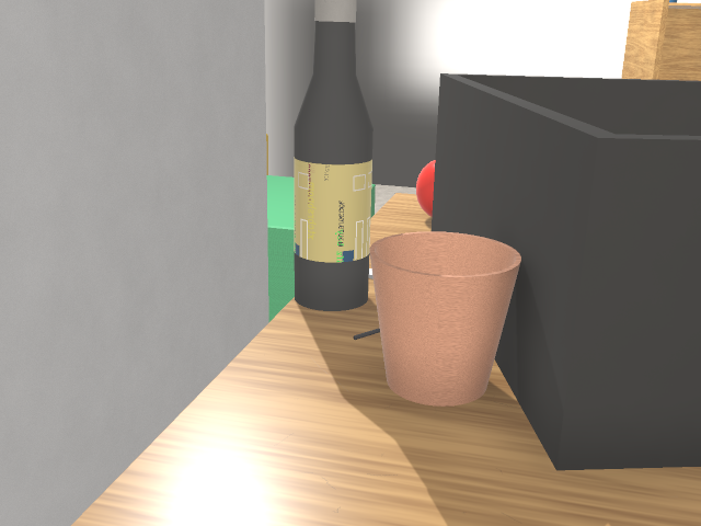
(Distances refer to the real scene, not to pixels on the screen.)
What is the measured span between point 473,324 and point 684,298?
0.113 metres

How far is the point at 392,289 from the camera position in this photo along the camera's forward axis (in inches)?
16.38

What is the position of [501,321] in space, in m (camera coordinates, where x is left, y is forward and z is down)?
(-0.088, 0.428, 0.034)

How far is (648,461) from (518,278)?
126 millimetres

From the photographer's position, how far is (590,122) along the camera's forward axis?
27.93 inches

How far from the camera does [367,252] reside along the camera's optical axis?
580 mm

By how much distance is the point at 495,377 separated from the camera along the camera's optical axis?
1.549ft

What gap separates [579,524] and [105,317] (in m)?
0.481

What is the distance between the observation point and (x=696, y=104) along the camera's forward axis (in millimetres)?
710

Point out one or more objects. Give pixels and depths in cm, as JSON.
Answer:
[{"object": "bottle", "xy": [333, 171], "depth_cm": 54.0}, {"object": "cup", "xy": [441, 311], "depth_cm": 40.6}]

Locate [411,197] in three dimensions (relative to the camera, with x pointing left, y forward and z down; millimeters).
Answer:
(-79, 951, -84)

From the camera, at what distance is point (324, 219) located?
21.73 inches

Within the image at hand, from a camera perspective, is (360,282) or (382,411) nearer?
(382,411)

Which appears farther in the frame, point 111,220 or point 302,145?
point 111,220

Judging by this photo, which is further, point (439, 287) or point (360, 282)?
point (360, 282)

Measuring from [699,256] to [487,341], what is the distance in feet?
0.421

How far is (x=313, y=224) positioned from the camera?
556 millimetres

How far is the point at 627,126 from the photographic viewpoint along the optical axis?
71.3 cm
